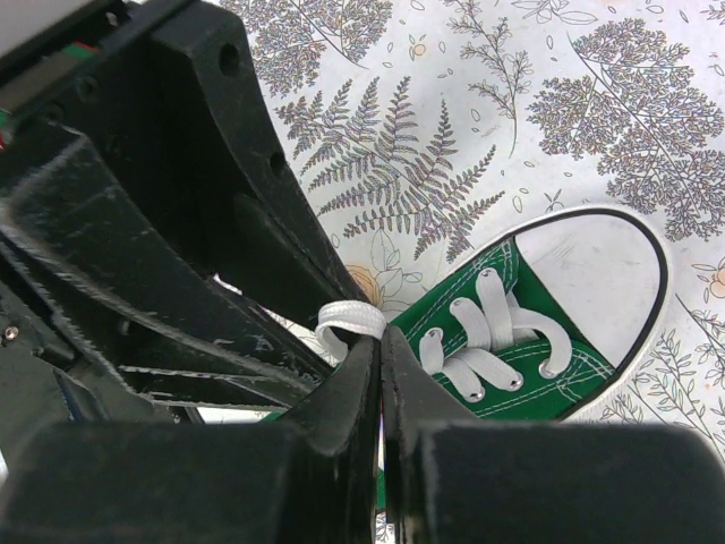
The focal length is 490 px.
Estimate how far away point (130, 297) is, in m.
0.11
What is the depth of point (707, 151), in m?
0.25
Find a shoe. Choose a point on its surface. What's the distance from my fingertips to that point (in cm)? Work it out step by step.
Where the fingertips would meet: at (381, 337), depth ≈ 14.9 cm
Shoe: at (530, 329), depth ≈ 20.9 cm
Ahead = object depth - fingertip depth = 20.9 - 14.9 = 6.0 cm
Right of the fingertips ≈ 6.3 cm
Down from the fingertips ≈ 0.4 cm
Straight-line distance = √(ahead² + right² + down²) = √(6.0² + 6.3² + 0.4²) = 8.7 cm
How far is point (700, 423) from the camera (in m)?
0.23
